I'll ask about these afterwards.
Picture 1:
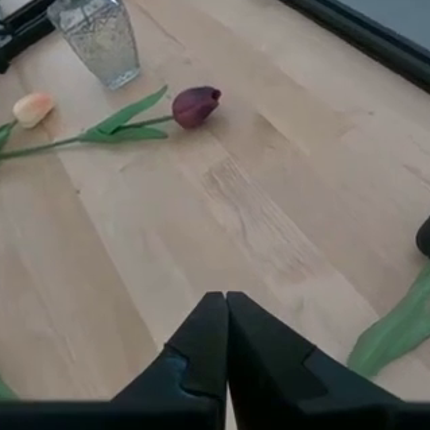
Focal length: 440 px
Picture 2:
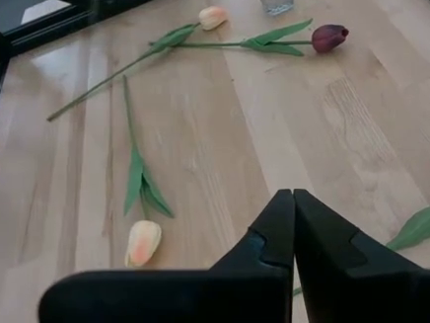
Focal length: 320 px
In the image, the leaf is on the right.
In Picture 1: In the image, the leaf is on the left.
